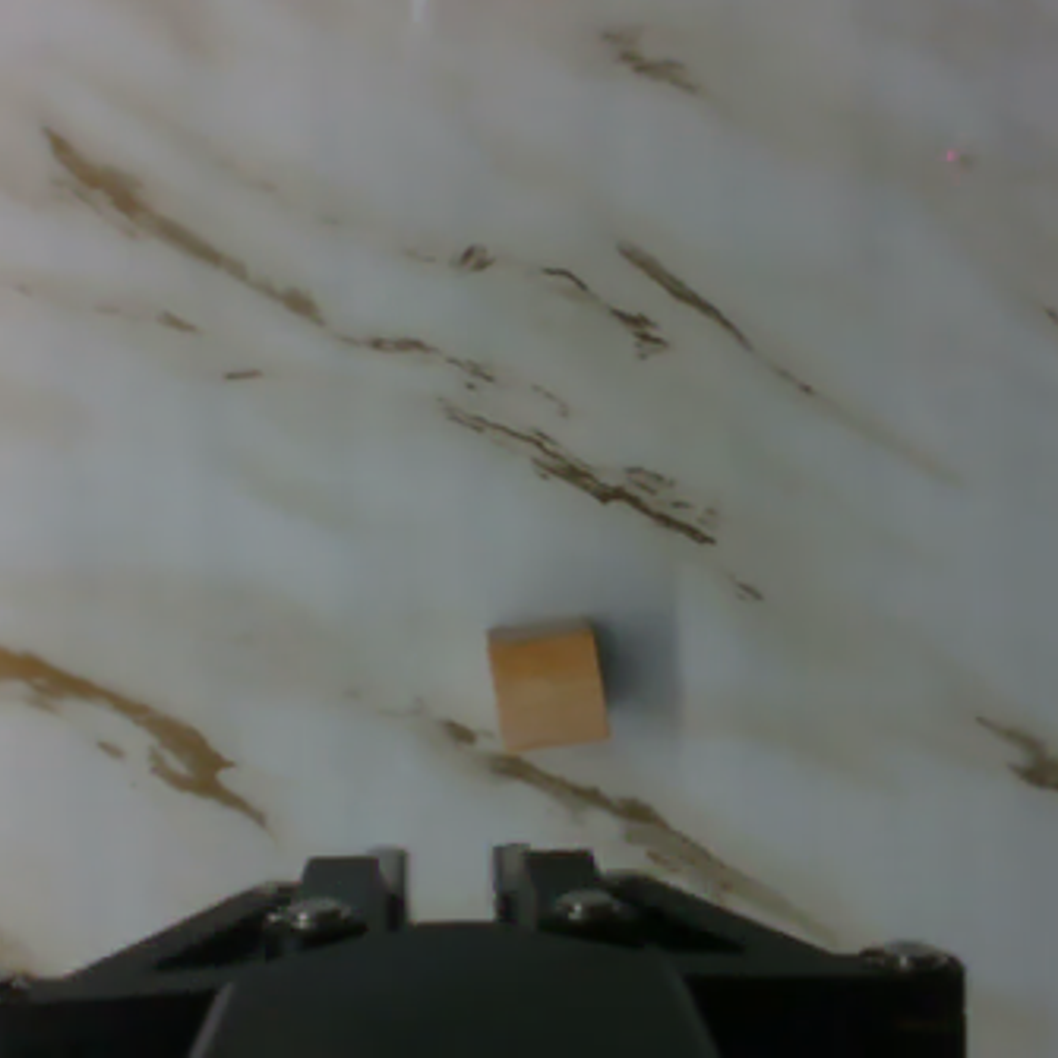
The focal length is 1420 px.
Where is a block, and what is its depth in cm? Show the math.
Location: (541, 658)
Edge pixels: (541, 627), (555, 743)
Size in pixels = √((555 - 541)² + (743 - 627)²) = 117 px
Actual size ≈ 3.2 cm
Depth = focal length · actual size / size in pixels = 1420 · 3.2 / 117 = 38.8 cm
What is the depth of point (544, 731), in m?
0.388
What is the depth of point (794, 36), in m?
0.407
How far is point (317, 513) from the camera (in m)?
0.414
